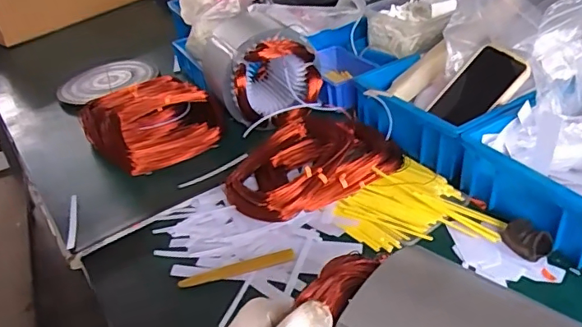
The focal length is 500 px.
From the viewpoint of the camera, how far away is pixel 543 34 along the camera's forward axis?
24.40 inches

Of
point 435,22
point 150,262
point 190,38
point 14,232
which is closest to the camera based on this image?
point 150,262

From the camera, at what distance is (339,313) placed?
0.28 meters

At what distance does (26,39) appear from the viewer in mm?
1311

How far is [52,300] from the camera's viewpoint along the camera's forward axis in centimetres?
152.0

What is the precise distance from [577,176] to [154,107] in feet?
1.90

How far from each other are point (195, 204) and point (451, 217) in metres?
0.32

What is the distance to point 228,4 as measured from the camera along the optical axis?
36.31 inches

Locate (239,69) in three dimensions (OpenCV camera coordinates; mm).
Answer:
(-74, -135, 721)

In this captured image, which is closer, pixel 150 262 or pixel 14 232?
pixel 150 262

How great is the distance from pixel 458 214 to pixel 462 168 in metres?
0.06

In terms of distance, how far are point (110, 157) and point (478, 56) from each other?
552mm

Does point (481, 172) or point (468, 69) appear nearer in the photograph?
point (481, 172)

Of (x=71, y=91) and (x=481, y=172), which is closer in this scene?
(x=481, y=172)

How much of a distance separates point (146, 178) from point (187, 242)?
0.525ft

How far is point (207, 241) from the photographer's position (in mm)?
604

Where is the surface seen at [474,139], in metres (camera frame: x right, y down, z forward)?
(0.218, -0.029, 0.601)

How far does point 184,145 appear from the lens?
737mm

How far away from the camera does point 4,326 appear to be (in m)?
1.28

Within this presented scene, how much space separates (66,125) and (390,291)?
792 millimetres

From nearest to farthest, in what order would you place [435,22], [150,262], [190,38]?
[150,262] → [435,22] → [190,38]

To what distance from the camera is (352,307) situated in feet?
0.90

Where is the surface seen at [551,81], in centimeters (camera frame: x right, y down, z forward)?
(32.7, -10.3, 63.5)
